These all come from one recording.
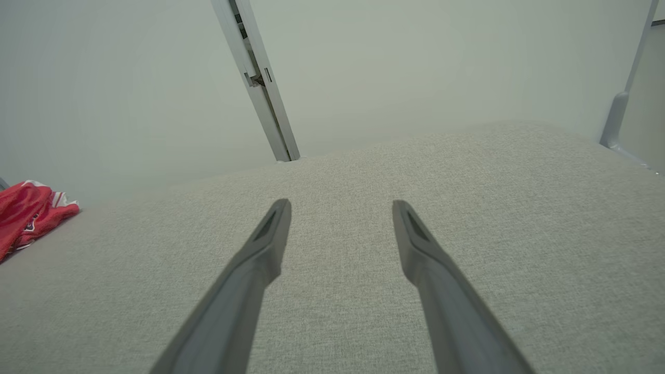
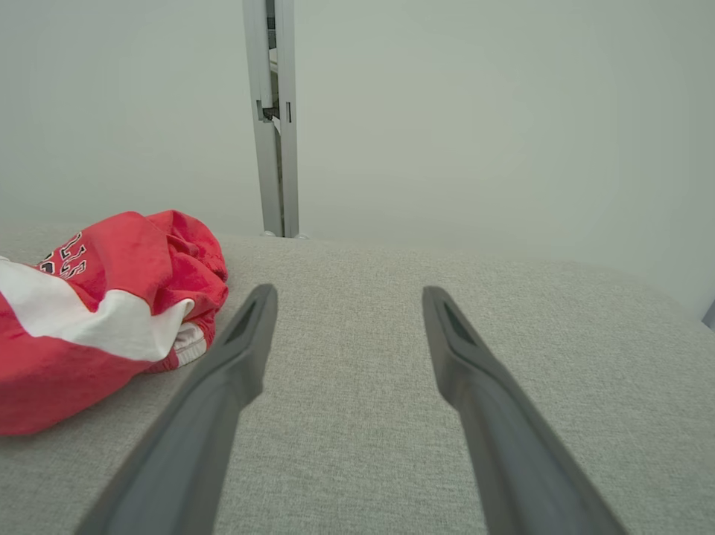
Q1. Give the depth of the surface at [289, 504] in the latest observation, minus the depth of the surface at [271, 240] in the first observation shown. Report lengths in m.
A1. 0.104 metres

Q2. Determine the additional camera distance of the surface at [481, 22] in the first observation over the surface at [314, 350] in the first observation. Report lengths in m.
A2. 0.410 metres

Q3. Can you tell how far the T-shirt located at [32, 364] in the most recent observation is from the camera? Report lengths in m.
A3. 0.177 metres

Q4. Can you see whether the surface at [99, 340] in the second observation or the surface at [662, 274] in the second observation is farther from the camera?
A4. the surface at [662, 274] in the second observation

